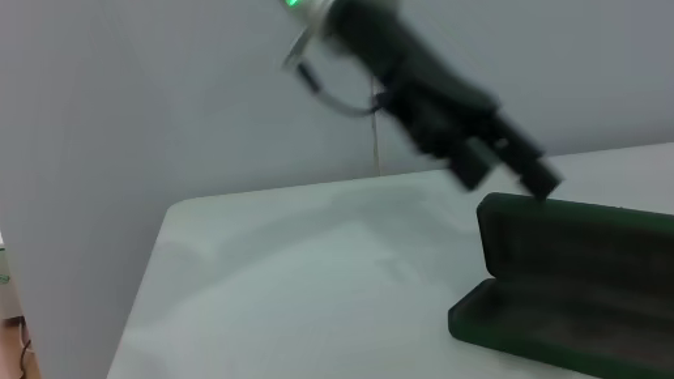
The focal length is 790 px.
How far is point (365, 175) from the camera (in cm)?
80.2
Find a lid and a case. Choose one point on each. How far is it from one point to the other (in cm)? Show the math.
Lid: pixel (673, 262), depth: about 48.1 cm
Case: pixel (617, 294), depth: about 51.2 cm
Gap in the image plane: about 3.2 cm
Depth gap = 51.2 - 48.1 = 3.1 cm
Distance = sqrt(gap in the image plane^2 + depth gap^2) = sqrt(3.2^2 + 3.1^2) = 4.5 cm
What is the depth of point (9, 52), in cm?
70.0
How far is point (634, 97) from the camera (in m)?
0.816
